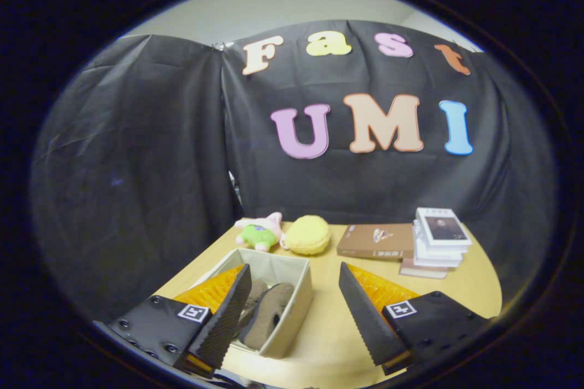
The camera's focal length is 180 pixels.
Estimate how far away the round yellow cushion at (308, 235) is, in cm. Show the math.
True size ≈ 15.0 cm
Edges: (285, 235), (329, 235)
Apparent size = 329 - 285 = 44 px
Distance from the camera = focal length · true size / apparent size = 180 · 15.0 / 44 = 61.4 cm
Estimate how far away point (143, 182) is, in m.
0.48
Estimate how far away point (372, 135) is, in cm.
71.7
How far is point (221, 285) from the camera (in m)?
0.10
